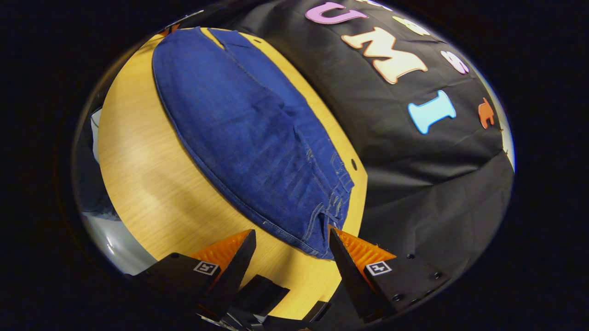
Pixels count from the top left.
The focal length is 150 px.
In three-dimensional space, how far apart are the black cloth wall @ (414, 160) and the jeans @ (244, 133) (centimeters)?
86.1
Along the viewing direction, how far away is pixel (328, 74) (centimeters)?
59.8
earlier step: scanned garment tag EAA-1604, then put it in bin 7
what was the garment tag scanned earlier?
EAA-1604
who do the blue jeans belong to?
i can't tell who owns them from a photo.
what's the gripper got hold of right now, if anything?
the jaws are open with nothing clearly gripped, though the right fingertip is right by the edge of the blue denim.
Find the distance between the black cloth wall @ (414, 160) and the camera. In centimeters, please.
63.2
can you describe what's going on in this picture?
it's a wide fisheye view of some dark blue denim laid out on a light wood surface, with two orange-tipped gripper fingers at the bottom. behind it is black fabric with colorful letters on it, including a u, an m and an i. the edges of the frame are dark.
